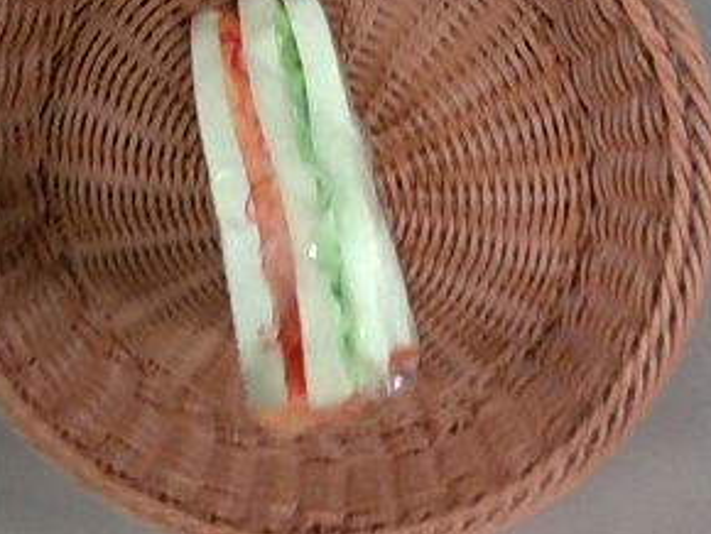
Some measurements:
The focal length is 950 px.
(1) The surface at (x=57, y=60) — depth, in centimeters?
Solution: 38.2
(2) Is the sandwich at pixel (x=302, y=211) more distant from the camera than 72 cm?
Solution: Nope.
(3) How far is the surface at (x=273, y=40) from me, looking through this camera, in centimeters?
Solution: 33.1
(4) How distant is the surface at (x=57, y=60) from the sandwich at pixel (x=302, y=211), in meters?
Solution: 0.141
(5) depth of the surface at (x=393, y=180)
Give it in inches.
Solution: 14.6
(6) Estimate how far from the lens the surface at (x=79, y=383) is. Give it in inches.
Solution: 15.7
